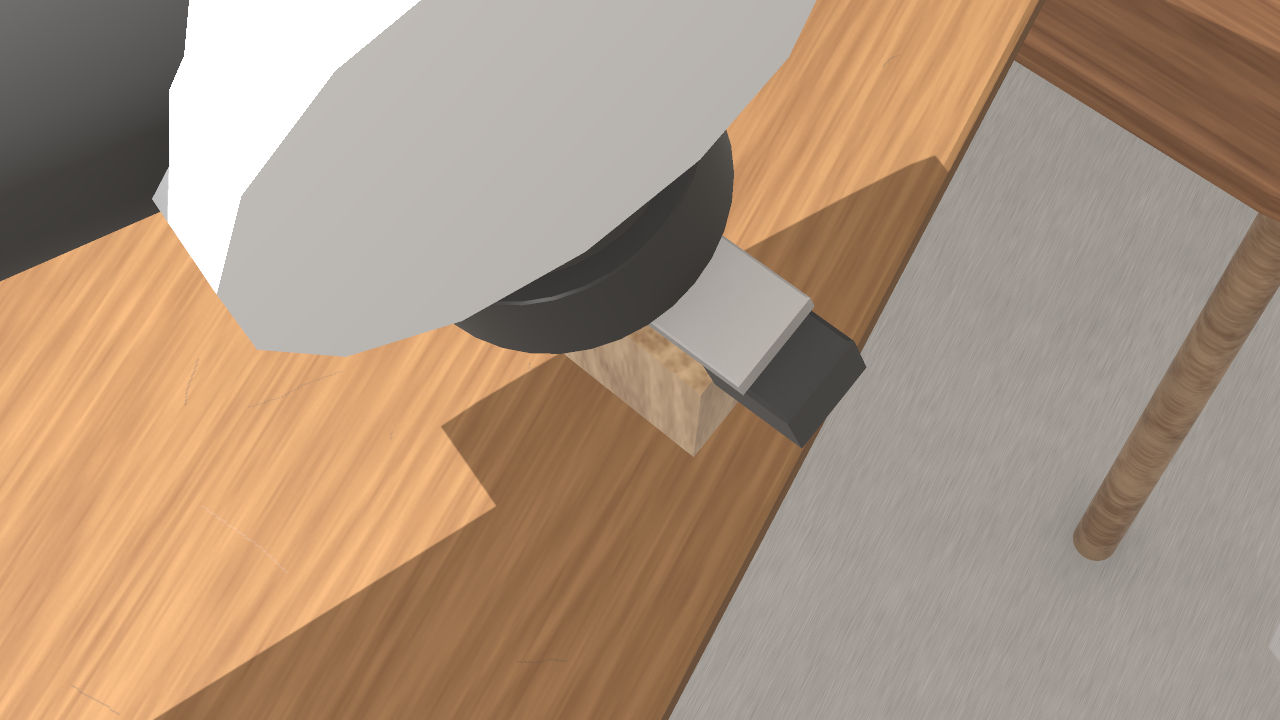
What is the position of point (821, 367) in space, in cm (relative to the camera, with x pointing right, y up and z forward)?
(3.4, -0.1, 52.2)

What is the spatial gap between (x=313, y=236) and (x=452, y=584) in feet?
1.178

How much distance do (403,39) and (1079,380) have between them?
1499 millimetres

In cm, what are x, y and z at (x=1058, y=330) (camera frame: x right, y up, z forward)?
(27.2, 1.9, 182.8)

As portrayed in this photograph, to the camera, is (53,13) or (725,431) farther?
(725,431)

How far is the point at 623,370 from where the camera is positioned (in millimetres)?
608

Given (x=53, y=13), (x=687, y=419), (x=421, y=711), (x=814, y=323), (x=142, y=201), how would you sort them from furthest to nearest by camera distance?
1. (x=421, y=711)
2. (x=687, y=419)
3. (x=814, y=323)
4. (x=142, y=201)
5. (x=53, y=13)

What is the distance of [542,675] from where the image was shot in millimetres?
720

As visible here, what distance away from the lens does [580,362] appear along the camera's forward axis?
0.656 meters

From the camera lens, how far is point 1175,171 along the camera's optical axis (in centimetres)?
188.9

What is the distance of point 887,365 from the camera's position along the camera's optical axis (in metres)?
1.806

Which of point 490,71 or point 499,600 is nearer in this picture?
point 490,71

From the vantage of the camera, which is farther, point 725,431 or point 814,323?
point 725,431

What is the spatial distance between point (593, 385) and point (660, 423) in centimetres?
11.0

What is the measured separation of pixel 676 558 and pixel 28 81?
40.8cm

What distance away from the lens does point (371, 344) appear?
0.418 metres

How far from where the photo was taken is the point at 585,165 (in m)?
0.411

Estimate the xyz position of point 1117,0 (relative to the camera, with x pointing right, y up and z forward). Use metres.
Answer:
(0.235, 0.177, 1.387)

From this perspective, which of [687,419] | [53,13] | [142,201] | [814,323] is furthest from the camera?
[687,419]

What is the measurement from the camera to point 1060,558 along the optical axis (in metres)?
1.757

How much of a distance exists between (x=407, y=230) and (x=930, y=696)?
1.350 metres

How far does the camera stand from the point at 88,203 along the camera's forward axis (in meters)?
0.366

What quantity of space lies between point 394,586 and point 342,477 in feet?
0.110
